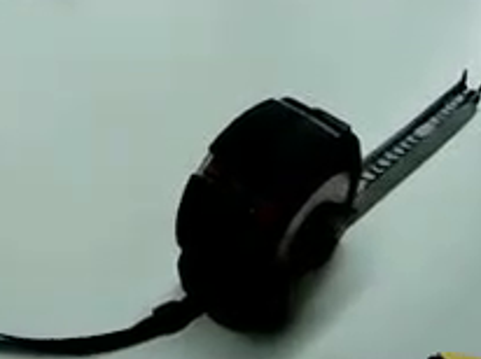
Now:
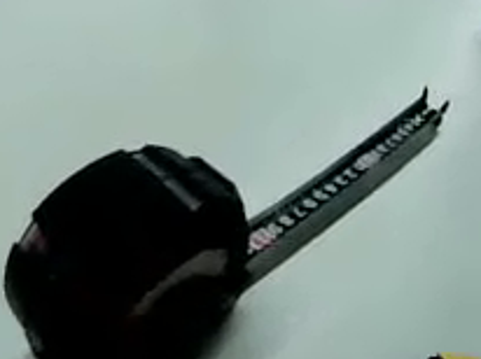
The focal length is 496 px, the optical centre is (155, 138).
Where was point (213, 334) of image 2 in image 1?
[320, 270]
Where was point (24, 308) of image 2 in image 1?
[198, 229]
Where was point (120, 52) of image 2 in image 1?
[196, 47]
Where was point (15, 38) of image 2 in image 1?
[97, 36]
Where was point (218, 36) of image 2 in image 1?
[278, 33]
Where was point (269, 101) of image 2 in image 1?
[334, 86]
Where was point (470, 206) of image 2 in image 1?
out of view
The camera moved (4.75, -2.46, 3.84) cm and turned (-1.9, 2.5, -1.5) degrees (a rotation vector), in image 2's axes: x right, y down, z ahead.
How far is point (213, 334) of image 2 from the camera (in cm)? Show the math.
In image 1: (320, 270)
Lens distortion: too large to triangulate
Depth by eye ≈ 19.8 cm
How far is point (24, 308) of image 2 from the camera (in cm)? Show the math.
In image 1: (198, 229)
Lens distortion: too large to triangulate
Depth by eye ≈ 14.2 cm
